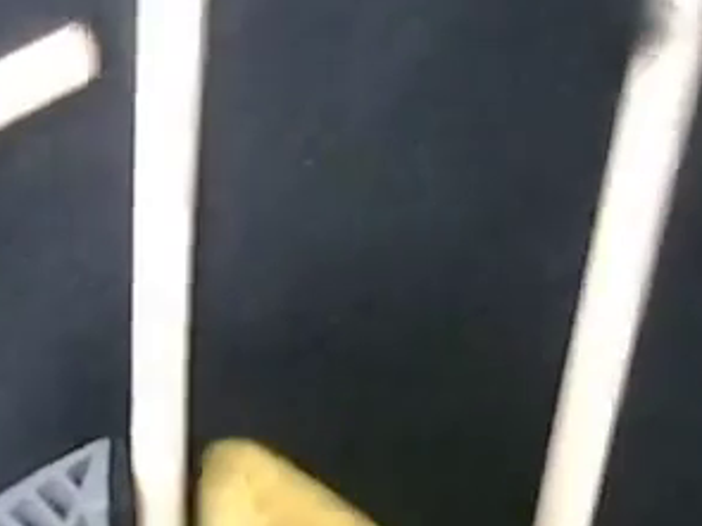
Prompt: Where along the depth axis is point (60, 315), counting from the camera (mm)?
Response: 124 mm or so.

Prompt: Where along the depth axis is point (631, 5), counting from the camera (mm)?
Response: 124 mm or so.

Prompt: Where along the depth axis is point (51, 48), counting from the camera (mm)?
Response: 115 mm or so.

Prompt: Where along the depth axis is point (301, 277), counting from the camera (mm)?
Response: 127 mm or so.

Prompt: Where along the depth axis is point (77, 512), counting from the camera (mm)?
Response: 111 mm or so.

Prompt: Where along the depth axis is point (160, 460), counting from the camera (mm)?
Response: 130 mm or so.

